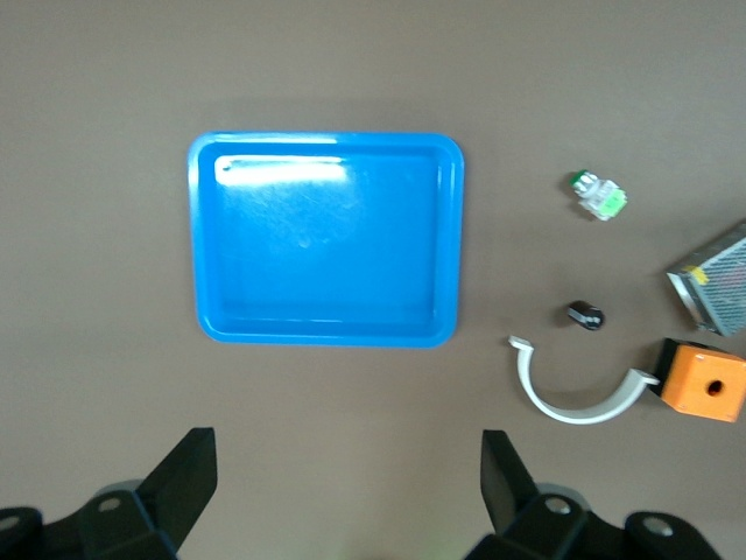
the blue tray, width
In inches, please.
Roughly 13.3 inches
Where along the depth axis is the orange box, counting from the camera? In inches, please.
Roughly 21.3 inches
